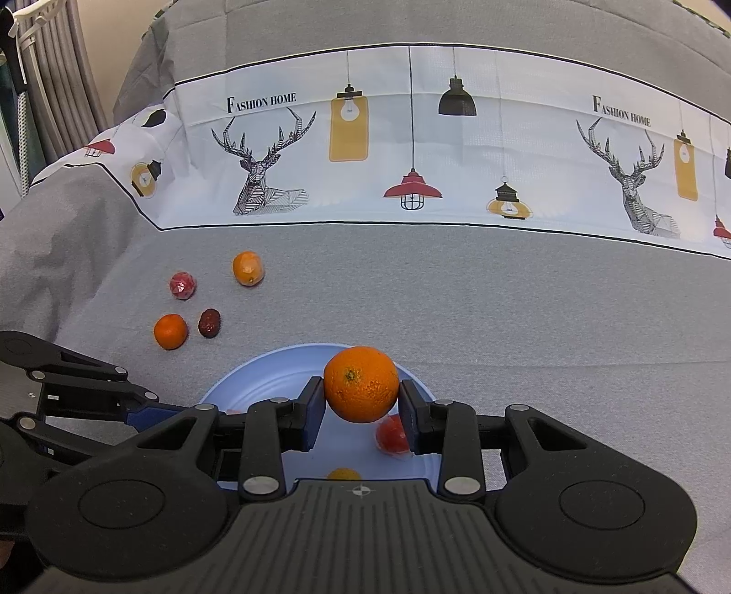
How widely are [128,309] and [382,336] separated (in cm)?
32.1

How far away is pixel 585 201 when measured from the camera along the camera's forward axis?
41.6 cm

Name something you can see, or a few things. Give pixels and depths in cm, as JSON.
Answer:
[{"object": "large orange", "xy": [361, 384], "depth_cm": 14.0}]

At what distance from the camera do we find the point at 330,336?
0.311 m

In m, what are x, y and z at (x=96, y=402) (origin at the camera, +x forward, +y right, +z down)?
(0.124, -0.130, 0.047)

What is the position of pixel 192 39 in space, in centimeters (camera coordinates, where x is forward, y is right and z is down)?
(41.9, -31.1, -48.4)

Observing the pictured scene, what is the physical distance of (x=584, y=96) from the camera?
0.380m

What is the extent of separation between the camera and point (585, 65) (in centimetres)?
35.5

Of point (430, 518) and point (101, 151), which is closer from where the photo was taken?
point (430, 518)

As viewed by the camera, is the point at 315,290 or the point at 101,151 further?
the point at 101,151

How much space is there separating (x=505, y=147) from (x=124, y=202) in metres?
0.589

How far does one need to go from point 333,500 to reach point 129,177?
0.577 metres

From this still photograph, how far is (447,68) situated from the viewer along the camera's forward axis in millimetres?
414

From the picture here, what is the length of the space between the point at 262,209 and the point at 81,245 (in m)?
0.284

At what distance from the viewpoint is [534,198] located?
1.407 ft

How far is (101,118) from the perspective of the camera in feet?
2.303

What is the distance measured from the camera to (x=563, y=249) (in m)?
0.365

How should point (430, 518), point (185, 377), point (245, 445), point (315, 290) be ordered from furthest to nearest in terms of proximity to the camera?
point (315, 290) > point (185, 377) > point (245, 445) > point (430, 518)
